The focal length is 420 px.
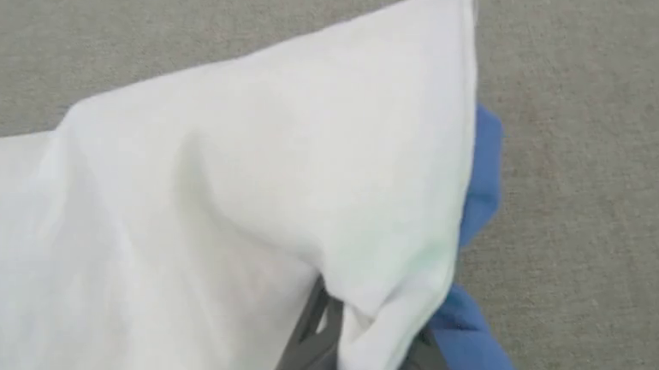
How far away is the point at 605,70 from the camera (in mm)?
170

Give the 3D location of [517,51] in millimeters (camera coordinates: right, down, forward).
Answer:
(81, -58, 182)

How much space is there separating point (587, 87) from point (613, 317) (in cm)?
9.3

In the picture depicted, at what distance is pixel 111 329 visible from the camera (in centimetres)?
15.9

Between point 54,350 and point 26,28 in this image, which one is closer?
point 54,350

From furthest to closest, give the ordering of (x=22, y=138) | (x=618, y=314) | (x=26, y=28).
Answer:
(x=26, y=28)
(x=22, y=138)
(x=618, y=314)

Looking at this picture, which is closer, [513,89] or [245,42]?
[513,89]

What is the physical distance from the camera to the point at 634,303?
127 millimetres

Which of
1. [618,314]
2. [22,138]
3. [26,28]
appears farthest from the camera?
[26,28]

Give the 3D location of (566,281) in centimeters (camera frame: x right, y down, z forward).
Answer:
(7.9, 3.2, 13.1)

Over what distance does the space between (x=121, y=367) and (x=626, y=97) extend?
21.9cm

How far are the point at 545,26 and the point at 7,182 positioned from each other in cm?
24.5

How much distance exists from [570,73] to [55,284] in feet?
0.736

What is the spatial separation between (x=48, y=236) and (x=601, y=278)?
20.6cm

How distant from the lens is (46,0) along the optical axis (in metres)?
0.251

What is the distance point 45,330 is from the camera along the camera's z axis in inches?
6.39

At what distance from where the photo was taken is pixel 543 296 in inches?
5.13

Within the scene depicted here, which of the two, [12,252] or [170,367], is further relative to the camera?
[12,252]

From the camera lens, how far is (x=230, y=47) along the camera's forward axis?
207 millimetres

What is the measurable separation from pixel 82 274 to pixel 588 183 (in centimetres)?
19.4

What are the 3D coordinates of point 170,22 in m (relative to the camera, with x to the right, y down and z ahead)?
(-0.078, -0.080, 0.222)

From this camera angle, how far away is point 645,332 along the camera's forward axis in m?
0.122

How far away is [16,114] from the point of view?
0.205m
